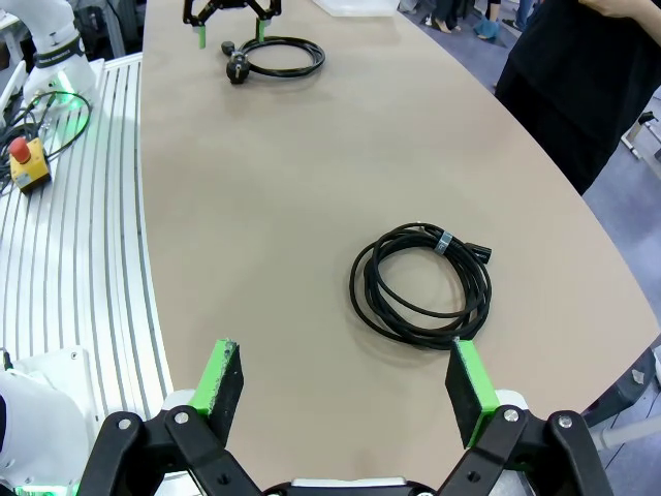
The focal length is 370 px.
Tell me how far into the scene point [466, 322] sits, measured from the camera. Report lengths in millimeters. Maybe 352 mm.
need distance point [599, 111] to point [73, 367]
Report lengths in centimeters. Around 100.2 cm, point to point.
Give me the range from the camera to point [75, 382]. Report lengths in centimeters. Around 39.0 cm.
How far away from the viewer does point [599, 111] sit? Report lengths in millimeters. It's roughly 573 mm from the lens.
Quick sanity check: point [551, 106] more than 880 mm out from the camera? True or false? false
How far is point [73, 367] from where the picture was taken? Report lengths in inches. Maybe 15.8 in.
